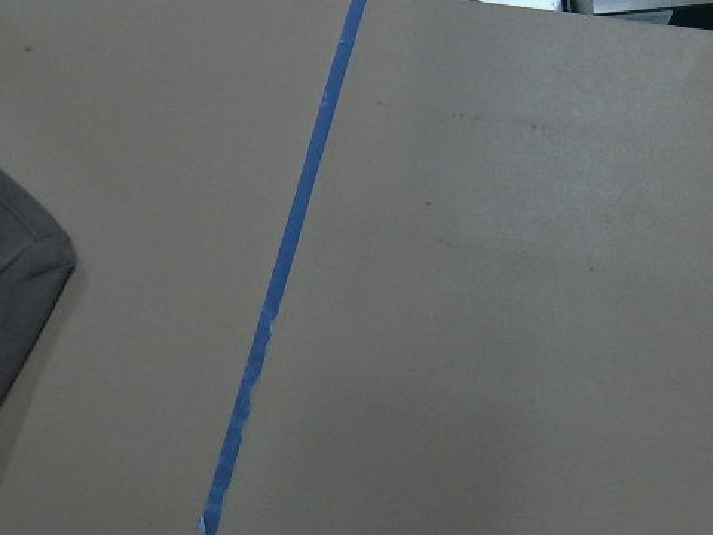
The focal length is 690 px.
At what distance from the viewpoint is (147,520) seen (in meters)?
0.38

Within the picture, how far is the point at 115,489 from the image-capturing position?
39.0 cm

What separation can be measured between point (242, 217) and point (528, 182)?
0.564 feet

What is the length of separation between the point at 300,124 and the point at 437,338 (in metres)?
0.16

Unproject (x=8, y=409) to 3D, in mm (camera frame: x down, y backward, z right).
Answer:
(84, -414, -206)

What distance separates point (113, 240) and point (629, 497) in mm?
332

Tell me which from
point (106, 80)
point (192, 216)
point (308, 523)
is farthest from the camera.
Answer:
point (106, 80)

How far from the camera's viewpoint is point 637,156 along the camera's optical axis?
15.46 inches

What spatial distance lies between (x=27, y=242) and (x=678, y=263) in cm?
38.8

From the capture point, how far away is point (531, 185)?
1.307ft

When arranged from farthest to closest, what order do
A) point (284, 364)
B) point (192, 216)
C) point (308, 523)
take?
point (192, 216) → point (284, 364) → point (308, 523)

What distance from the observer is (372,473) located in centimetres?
36.9

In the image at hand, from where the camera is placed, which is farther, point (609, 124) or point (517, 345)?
point (609, 124)

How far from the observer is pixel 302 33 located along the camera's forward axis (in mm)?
449

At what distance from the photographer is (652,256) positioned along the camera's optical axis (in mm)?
377

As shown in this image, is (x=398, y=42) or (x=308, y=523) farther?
(x=398, y=42)

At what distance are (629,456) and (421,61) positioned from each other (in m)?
0.26

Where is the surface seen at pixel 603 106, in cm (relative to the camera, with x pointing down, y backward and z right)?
(-9.6, -40.4, 14.7)

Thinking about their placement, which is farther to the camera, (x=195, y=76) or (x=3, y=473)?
(x=195, y=76)

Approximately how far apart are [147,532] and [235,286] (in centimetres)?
14.5

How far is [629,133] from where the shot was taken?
0.40 meters

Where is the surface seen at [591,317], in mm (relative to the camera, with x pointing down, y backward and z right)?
(27, -373, 130)

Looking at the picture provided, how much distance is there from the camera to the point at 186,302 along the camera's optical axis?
0.41 m
